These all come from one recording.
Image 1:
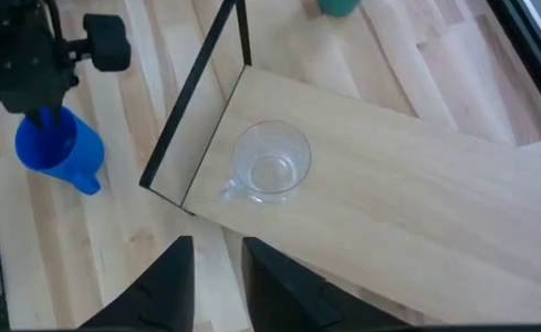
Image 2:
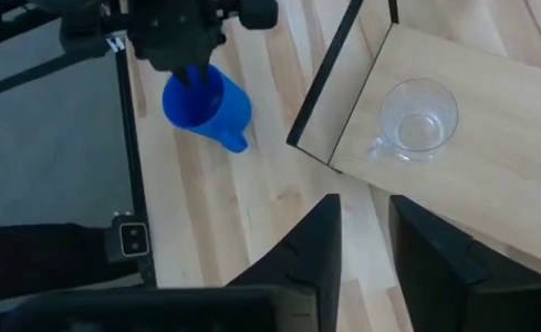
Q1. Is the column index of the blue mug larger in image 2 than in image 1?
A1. Yes

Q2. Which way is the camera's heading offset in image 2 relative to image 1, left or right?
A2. Left

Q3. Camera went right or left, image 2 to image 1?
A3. Right

